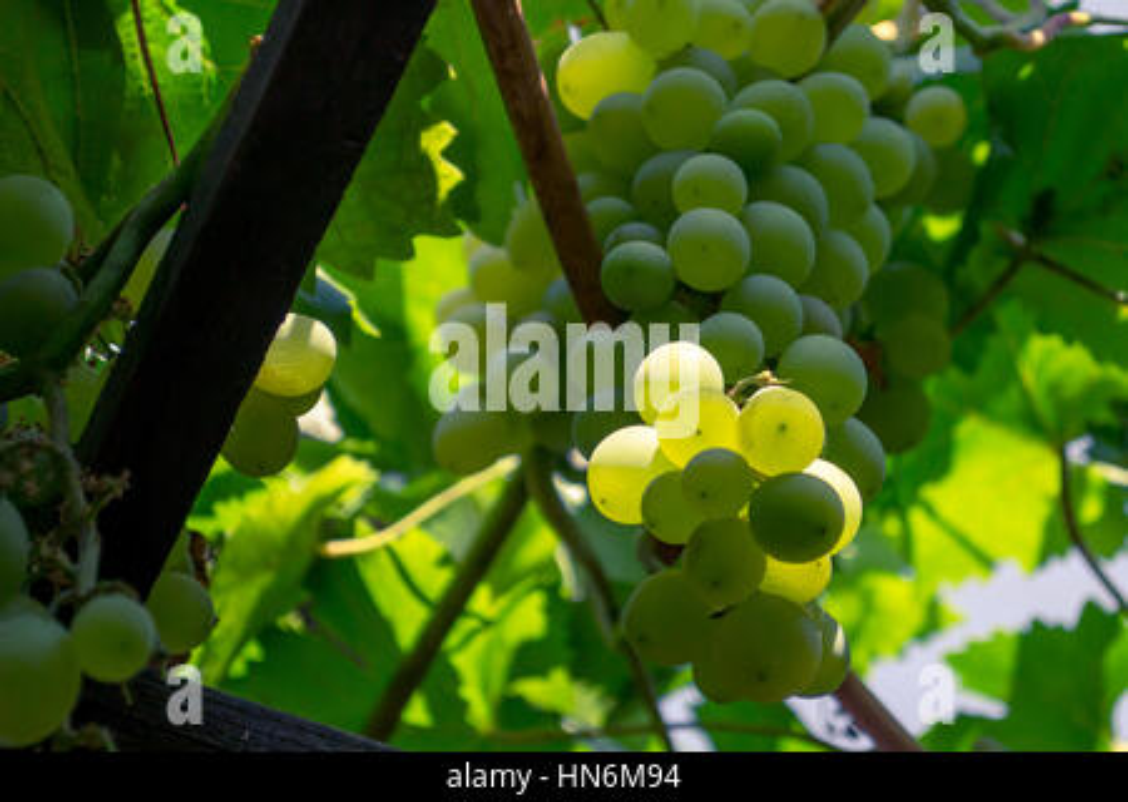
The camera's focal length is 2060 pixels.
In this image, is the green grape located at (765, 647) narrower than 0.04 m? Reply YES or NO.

YES.

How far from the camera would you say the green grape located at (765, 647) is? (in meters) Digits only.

0.319

